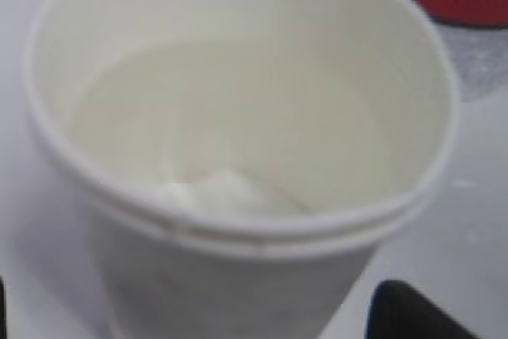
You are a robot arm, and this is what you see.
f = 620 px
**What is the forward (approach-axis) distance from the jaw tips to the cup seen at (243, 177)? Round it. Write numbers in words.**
Six centimetres

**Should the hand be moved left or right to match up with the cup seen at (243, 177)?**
Right

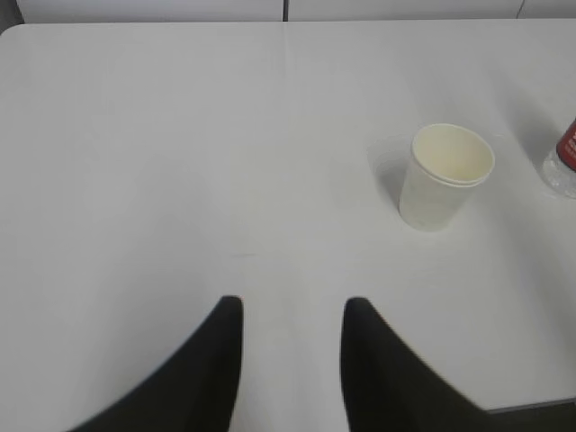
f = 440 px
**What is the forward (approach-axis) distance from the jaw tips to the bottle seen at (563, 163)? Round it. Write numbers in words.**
Thirty-three centimetres

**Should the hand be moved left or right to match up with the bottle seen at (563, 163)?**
Right

